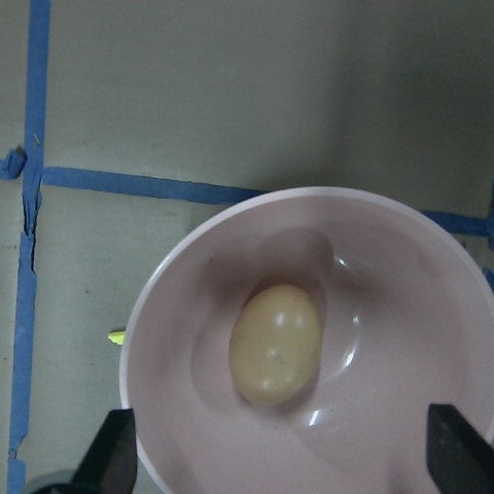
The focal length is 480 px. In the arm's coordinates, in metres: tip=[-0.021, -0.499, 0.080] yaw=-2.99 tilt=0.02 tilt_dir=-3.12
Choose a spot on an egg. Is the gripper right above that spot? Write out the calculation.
Egg: at (275, 344)
Where the gripper would land: (267, 367)
Error right in the image ≈ 0.004 m
Error up in the image ≈ 0.011 m
Image right, in the arm's axes = (cos(yaw), sin(yaw)) = (cos(-2.99), sin(-2.99)) = (-0.989, -0.151)
Image up, in the arm's axes = (-sin(yaw), cos(yaw)) = (0.151, -0.989)
Move = error right × image right + error up × image up = 0.004 × (-0.989, -0.151) + 0.011 × (0.151, -0.989) = (-0.002, -0.011) m
Target = tip + move = (-0.021, -0.499) + (-0.002, -0.011) = (-0.023, -0.510) m
Length of the move = √((-0.002)² + (-0.011)²) = 0.011 m
Lined up (within 0.02 m)? 0.011 < 0.02, so yes
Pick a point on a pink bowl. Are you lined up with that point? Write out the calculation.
Pink bowl: at (415, 331)
Where the gripper would land: (267, 367)
Error right in the image ≈ 0.068 m
Error up in the image ≈ 0.011 m
Image right, in the arm's axes = (cos(yaw), sin(yaw)) = (cos(-2.99), sin(-2.99)) = (-0.989, -0.151)
Image up, in the arm's axes = (-sin(yaw), cos(yaw)) = (0.151, -0.989)
Move = error right × image right + error up × image up = 0.068 × (-0.989, -0.151) + 0.011 × (0.151, -0.989) = (-0.066, -0.021) m
Target = tip + move = (-0.021, -0.499) + (-0.066, -0.021) = (-0.087, -0.520) m
Length of the move = √((-0.066)² + (-0.021)²) = 0.069 m
Lined up (within 0.02 m)? 0.069 ≥ 0.02, so no
